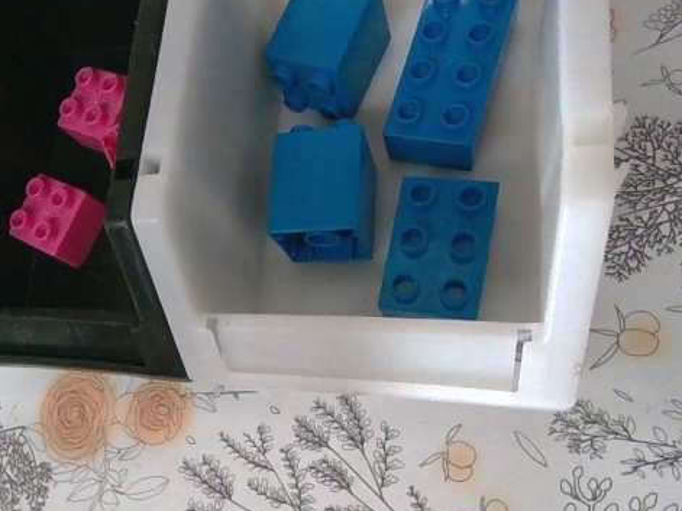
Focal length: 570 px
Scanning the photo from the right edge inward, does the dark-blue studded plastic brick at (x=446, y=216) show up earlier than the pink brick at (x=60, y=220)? Yes
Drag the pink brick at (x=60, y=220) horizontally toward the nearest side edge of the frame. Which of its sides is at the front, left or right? Left
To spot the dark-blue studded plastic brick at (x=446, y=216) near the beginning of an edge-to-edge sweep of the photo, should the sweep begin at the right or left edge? Right
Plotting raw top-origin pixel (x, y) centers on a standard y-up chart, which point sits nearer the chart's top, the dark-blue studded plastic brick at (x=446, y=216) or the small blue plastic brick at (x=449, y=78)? The dark-blue studded plastic brick
